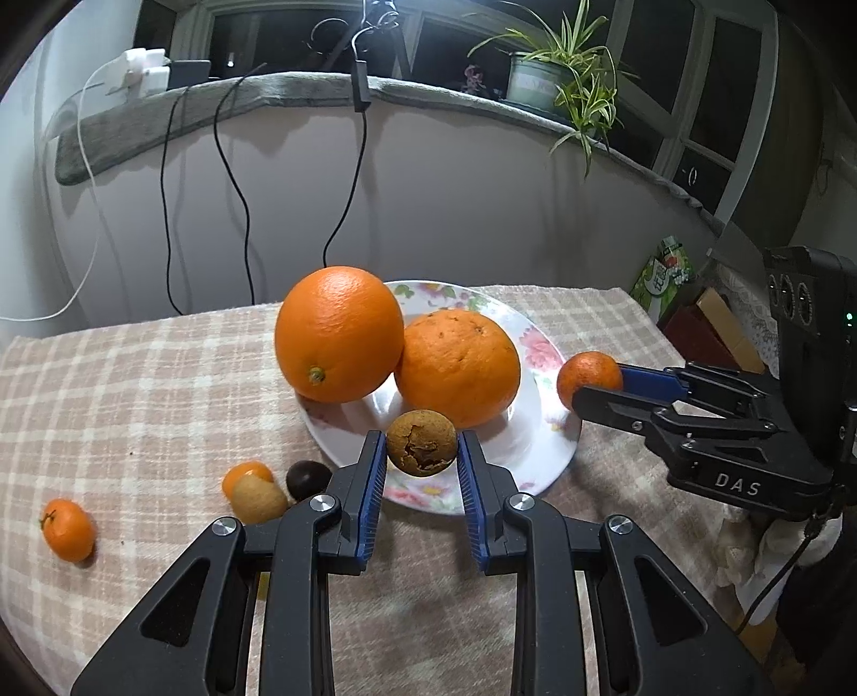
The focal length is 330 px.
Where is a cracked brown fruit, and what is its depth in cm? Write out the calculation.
Location: (421, 438)
Edge pixels: (386, 444), (456, 442)
Size in the image = sqrt((456 - 386)^2 + (444 - 442)^2) = 70 px
Actual size ≈ 2.5 cm
Distance = focal length * actual size / size in the image = 330 * 2.5 / 70 = 11.8 cm
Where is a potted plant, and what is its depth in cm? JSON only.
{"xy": [536, 88], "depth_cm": 37.8}
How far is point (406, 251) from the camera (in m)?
0.478
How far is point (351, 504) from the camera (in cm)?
7.8
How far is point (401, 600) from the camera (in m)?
0.126
